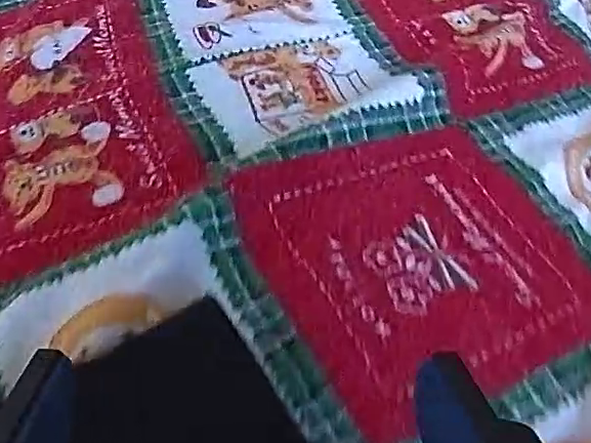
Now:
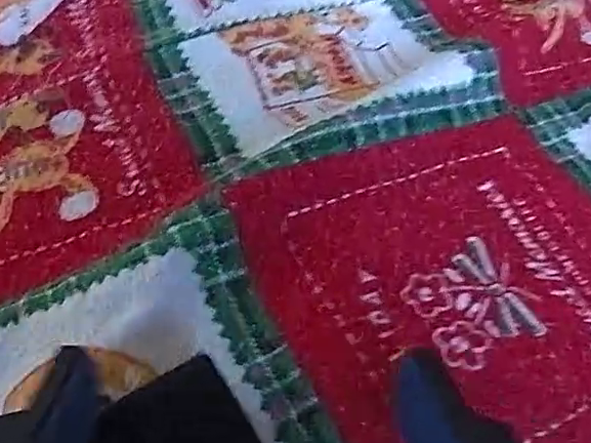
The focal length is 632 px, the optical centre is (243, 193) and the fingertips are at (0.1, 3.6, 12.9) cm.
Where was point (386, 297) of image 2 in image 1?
[350, 259]
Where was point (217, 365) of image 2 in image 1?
[220, 304]
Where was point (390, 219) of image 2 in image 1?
[354, 203]
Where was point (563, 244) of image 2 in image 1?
[495, 222]
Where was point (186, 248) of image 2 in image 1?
[195, 221]
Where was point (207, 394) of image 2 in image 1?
[210, 328]
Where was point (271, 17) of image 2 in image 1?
[261, 49]
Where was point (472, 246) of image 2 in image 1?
[419, 223]
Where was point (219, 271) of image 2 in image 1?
[220, 240]
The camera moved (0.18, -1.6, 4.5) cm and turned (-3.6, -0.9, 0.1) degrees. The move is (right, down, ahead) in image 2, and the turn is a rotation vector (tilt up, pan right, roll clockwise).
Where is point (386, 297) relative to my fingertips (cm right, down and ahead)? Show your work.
Same point in image 1: (350, 259)
Lens distortion: small
With the camera's turn undone = (350, 259) rotated by (3.6, 0.9, -0.1) degrees = (360, 219)
Shift in y = 219 - 297 = -78 px
Pixels from centre = 219 - 193 = 26 px
Depth = (focal length × move down - pixels from centre × move ahead) / shift = (632 × (-1.6) - 26 × 4.5) / (-78) = (-1011.2 - 117) / (-78) = -1128.2 / (-78) = 14.5 cm
Right of the camera ≈ 3.4 cm
Down from the camera ≈ 2.5 cm
Offset = (right, down, depth) - fingertips = (3.4, 2.5, 14.5) - (0.1, 3.6, 12.9) = (3.3, -1.1, 1.6) cm
Is that point where the fingertips would close? no
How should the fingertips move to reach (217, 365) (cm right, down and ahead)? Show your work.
Same point in image 1: (220, 304)
Lens distortion: small
With the camera's turn undone = (220, 304) rotated by (3.6, 0.9, -0.1) degrees = (230, 263)
Shift in y = 263 - 365 = -102 px
Pixels from centre = 263 - 193 = 70 px
Depth = (focal length × move down - pixels from centre × move ahead) / shift = (632 × (-1.6) - 70 × 4.5) / (-102) = (-1011.2 - 315) / (-102) = -1326.2 / (-102) = 13.0 cm
Right of the camera = (x - centre x) × depth / focal length = (217 - 243) × 13.0 / 632 = -0.5 cm
Down from the camera = (y - centre y) × depth / focal length = (365 - 193) × 13.0 / 632 = 3.5 cm
Offset = (right, down, depth) - fingertips = (-0.5, 3.5, 13.0) - (0.1, 3.6, 12.9) = (-0.6, -0.1, 0.1) cm
Is that point where the fingertips would close? yes
